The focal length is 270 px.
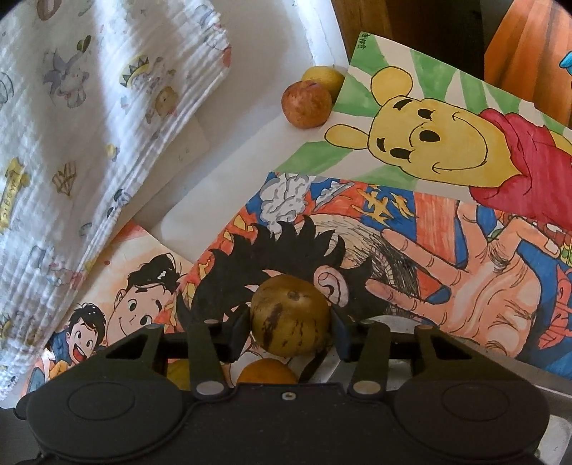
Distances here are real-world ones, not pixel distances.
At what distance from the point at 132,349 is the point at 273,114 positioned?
36.0cm

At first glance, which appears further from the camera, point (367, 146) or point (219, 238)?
point (367, 146)

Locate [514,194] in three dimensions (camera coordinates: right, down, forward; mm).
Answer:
(195, -45, 166)

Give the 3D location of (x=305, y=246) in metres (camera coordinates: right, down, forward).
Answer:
(0.013, 0.000, 0.214)

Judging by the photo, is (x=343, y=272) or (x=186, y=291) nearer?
(x=343, y=272)

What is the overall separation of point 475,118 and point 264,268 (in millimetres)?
290

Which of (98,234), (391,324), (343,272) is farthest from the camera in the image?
(98,234)

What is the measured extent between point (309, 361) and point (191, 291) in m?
0.122

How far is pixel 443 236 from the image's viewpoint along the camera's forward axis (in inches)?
6.25

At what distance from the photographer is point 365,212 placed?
199 millimetres

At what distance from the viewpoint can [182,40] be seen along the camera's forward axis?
7.64 inches

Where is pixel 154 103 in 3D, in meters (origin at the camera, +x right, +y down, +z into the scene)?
(-0.131, -0.141, 0.210)

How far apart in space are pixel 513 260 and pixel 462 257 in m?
0.037

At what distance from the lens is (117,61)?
0.537ft

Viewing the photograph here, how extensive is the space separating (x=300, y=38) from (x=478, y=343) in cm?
43.3

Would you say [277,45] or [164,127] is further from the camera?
[277,45]

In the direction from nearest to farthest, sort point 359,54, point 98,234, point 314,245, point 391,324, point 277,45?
point 391,324
point 314,245
point 98,234
point 359,54
point 277,45

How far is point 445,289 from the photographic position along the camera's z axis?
0.148 meters

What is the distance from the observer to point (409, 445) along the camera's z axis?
37 millimetres

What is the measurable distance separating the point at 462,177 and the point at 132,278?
1.141 ft

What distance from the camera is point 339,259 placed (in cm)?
19.7

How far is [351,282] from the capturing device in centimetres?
18.4

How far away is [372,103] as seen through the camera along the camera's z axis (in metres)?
0.291
